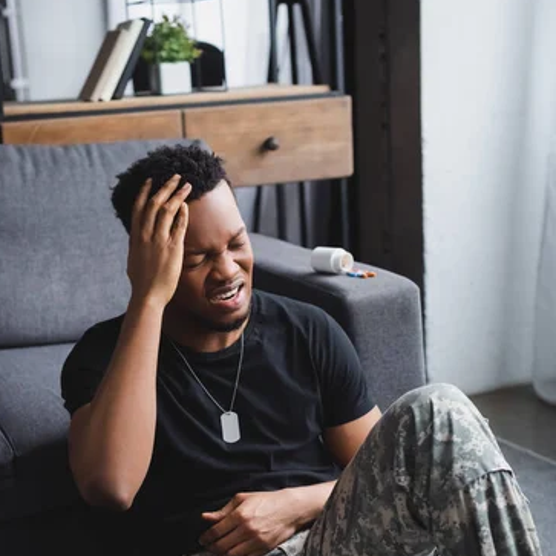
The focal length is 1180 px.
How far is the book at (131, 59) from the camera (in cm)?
296.9
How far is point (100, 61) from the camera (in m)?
3.00
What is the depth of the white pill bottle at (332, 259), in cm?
240.6
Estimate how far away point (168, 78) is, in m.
3.08
